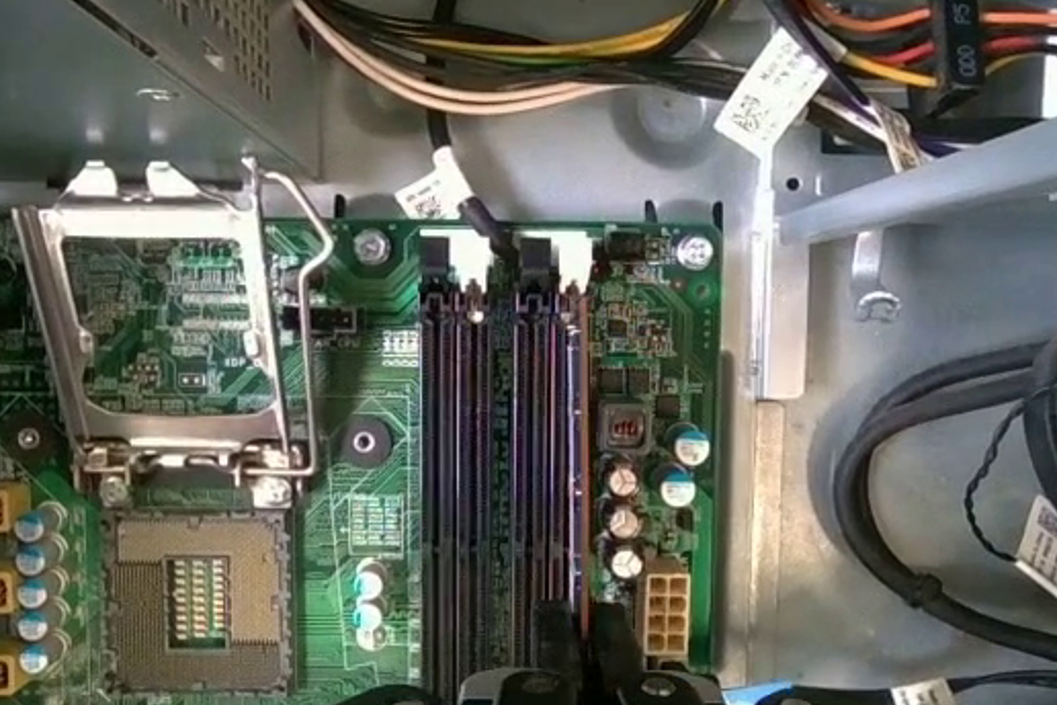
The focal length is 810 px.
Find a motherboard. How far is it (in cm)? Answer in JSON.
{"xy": [89, 632], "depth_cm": 18.4}
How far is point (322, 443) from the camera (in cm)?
18.2
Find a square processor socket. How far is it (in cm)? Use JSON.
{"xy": [199, 583], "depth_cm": 18.3}
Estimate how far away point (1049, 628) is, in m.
0.203
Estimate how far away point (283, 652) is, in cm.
18.4
